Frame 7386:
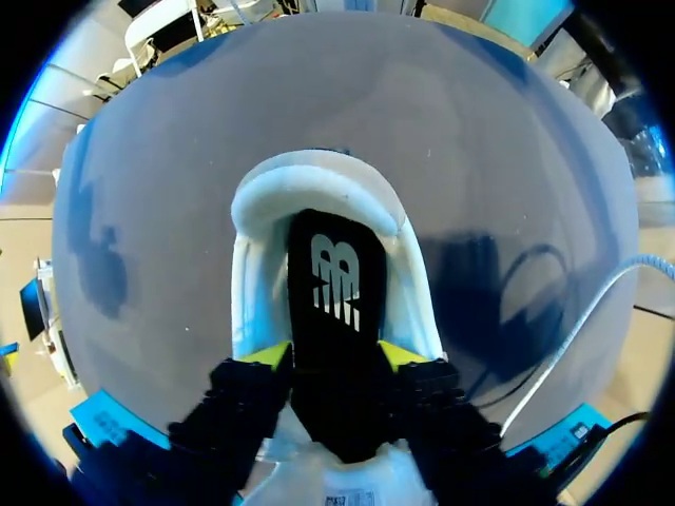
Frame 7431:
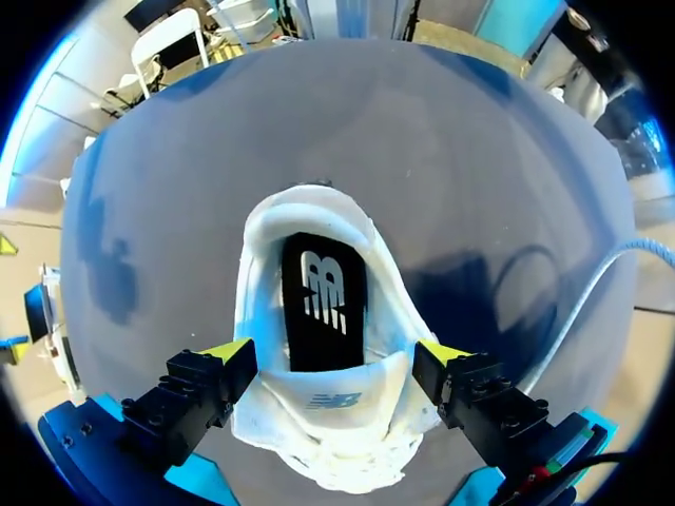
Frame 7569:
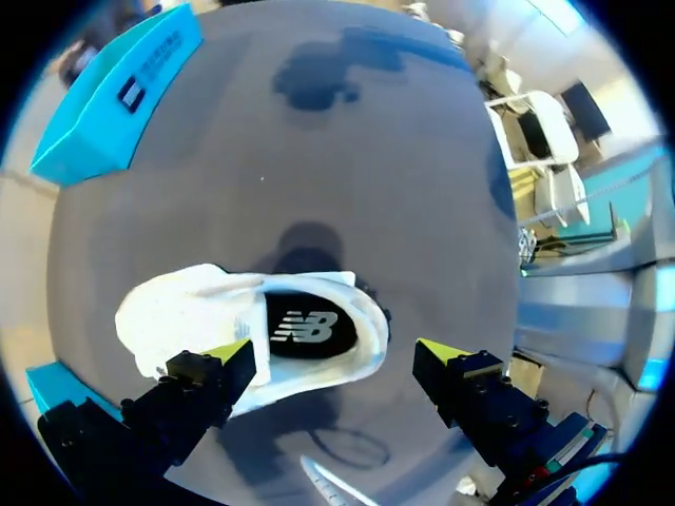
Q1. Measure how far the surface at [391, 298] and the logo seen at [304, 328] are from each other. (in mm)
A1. 108 mm.

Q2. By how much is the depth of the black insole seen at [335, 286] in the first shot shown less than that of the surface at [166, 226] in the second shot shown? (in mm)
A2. 88 mm.

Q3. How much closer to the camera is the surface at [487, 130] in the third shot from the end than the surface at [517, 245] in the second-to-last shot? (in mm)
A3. 25 mm.

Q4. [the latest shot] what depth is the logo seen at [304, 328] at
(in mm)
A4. 193 mm.

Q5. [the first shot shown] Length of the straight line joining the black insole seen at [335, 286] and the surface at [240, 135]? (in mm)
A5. 162 mm.

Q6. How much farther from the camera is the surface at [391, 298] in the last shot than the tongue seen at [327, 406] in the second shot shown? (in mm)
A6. 152 mm.

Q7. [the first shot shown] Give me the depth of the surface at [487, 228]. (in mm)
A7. 162 mm.

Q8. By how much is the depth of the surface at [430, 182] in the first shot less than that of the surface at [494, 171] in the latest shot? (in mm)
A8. 129 mm.

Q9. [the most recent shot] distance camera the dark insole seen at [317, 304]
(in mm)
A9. 197 mm.

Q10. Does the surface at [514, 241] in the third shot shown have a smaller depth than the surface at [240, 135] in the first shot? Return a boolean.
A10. False

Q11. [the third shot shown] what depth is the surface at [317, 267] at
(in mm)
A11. 239 mm.

